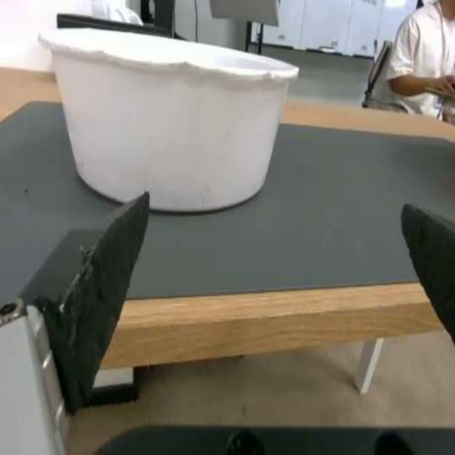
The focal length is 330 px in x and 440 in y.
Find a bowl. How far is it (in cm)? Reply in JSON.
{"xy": [168, 118], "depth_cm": 25.8}
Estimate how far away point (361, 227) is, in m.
0.342
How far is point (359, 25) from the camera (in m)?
3.023
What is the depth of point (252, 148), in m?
0.309
